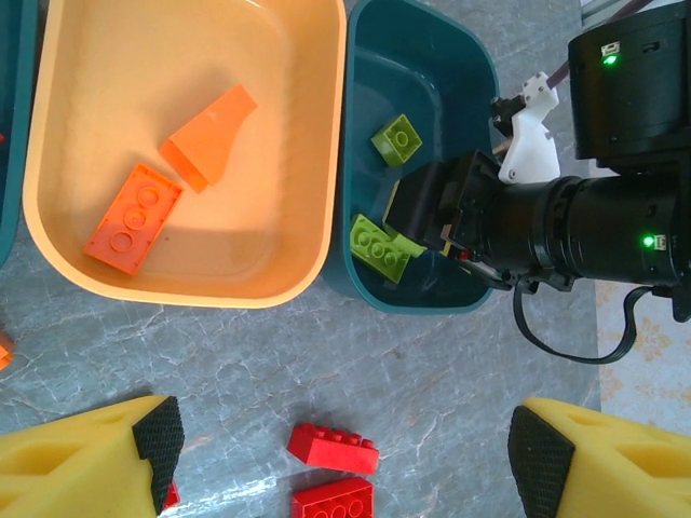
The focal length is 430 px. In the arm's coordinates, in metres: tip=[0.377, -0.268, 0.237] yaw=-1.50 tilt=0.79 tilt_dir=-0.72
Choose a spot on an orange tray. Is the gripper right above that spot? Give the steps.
Orange tray: pixel (324, 216)
Spot straight below the gripper: (150, 336)
Error right in the picture ≈ 0.092 m
Error up in the picture ≈ 0.077 m
Picture right, in the arm's axes = (cos(yaw), sin(yaw)) = (cos(-1.50), sin(-1.50)) = (0.071, -0.997)
Picture up, in the arm's axes = (-sin(yaw), cos(yaw)) = (0.997, 0.071)
Move = error right × picture right + error up × picture up = 0.092 × (0.071, -0.997) + 0.077 × (0.997, 0.071) = (0.083, -0.086) m
Target = tip + move = (0.377, -0.268) + (0.083, -0.086) = (0.460, -0.354) m
Distance to move = √(0.083² + (-0.086)²) = 0.120 m
Lined up (within 0.02 m)? 0.120 ≥ 0.02, so no
